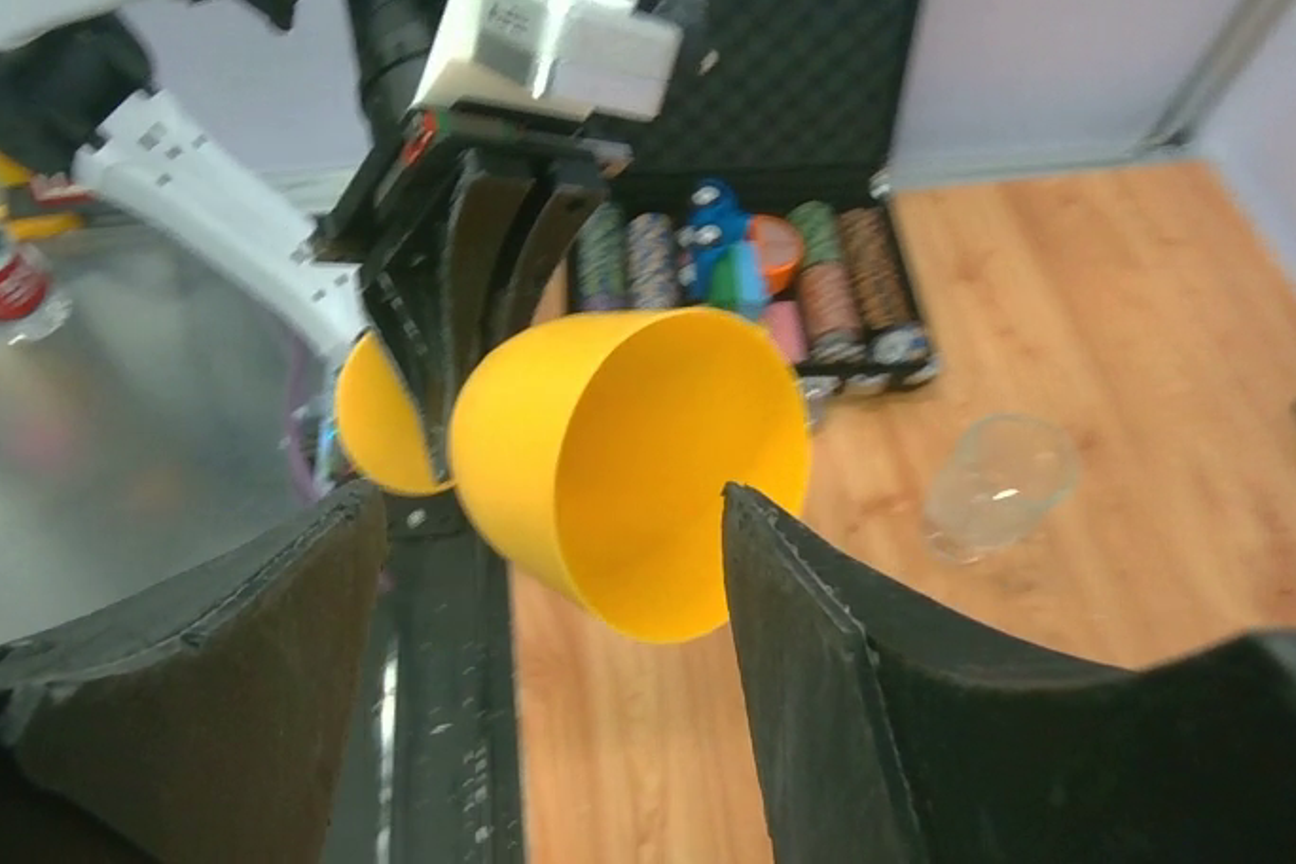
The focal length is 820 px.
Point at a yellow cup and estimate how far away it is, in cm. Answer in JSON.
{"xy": [628, 408], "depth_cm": 22.1}
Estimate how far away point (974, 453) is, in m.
0.58
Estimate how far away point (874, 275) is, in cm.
68.9
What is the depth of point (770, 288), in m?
0.68
